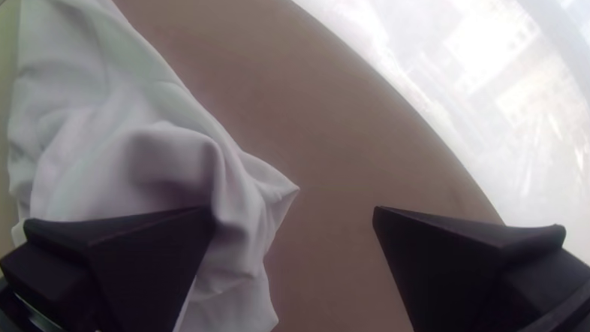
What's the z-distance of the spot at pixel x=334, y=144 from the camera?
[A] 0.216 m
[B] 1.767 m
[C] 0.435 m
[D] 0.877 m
A
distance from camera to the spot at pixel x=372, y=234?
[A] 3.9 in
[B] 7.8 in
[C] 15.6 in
B
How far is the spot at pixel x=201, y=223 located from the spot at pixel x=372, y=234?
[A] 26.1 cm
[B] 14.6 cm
B
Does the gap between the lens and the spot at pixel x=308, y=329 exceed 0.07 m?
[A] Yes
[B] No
A
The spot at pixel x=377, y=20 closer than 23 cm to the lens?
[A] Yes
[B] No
B
